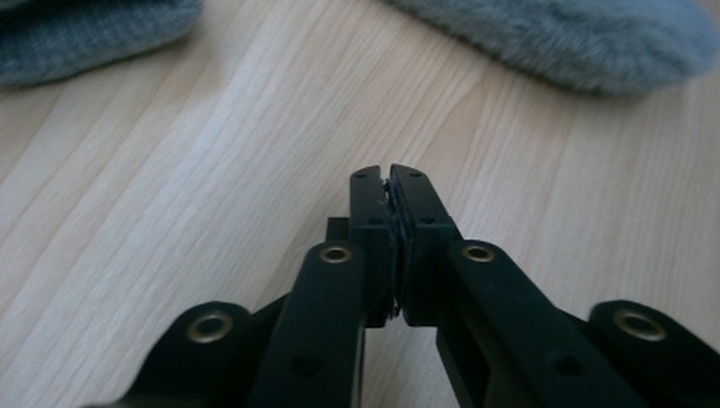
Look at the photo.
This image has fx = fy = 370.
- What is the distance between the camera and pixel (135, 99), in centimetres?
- 12.4 cm.
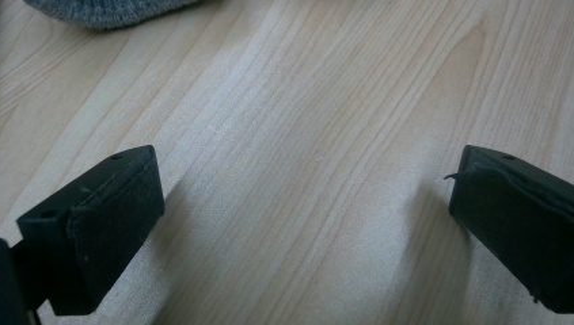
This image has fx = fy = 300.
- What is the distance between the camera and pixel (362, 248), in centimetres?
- 9.1 cm.
